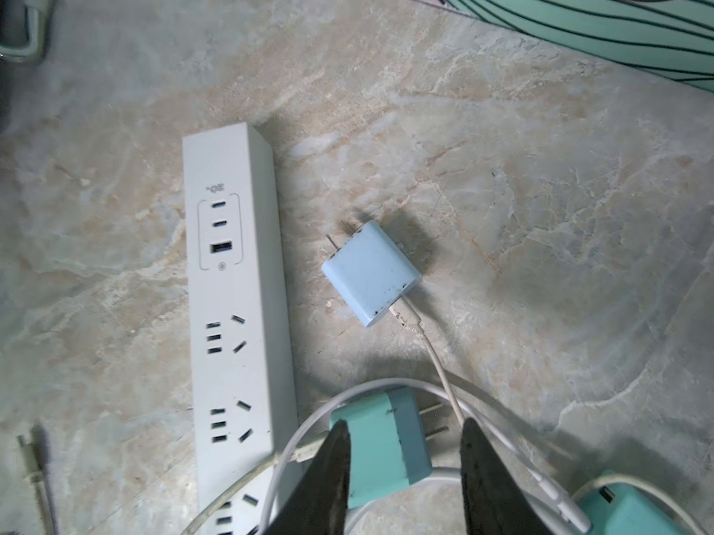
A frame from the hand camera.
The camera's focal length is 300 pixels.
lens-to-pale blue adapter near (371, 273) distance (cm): 17.1
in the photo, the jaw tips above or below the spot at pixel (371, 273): below
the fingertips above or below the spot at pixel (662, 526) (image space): above
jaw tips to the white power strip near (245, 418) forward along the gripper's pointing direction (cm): 4.7
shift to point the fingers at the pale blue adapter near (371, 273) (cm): 1.7 left, then 0.7 up
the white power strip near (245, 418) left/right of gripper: left
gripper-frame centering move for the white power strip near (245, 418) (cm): 8.4 left, then 5.5 down
